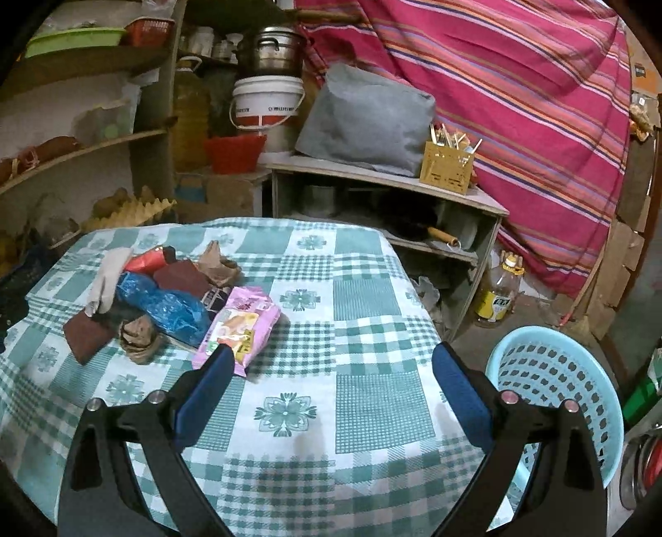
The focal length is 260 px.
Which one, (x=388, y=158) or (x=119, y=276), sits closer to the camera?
(x=119, y=276)

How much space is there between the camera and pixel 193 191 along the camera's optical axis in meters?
0.739

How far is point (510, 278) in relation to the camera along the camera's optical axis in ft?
2.960

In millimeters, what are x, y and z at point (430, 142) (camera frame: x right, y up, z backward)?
(291, 384, -648)

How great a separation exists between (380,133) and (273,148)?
1.454 feet

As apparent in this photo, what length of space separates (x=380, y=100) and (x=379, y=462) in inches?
33.89

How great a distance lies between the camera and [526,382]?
278mm

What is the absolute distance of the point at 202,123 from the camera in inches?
31.82

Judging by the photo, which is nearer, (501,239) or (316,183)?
(316,183)

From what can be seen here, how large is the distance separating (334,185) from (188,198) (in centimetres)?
52.3

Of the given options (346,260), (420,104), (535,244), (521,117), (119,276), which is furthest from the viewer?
(535,244)

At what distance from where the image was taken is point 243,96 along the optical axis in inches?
31.06

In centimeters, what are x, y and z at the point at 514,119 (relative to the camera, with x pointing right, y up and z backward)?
(77.6, 64.6, -72.6)

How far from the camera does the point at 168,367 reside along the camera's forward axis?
7.80 inches

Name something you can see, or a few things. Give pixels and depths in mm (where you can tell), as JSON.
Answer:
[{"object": "striped cloth", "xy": [517, 83]}, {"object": "green-checked tablecloth", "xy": [352, 331], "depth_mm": 269}, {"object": "grey cushion", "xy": [364, 120], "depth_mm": 705}]

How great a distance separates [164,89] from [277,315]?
867 millimetres

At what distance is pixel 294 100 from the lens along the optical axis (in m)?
0.843

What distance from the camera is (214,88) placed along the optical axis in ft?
2.694
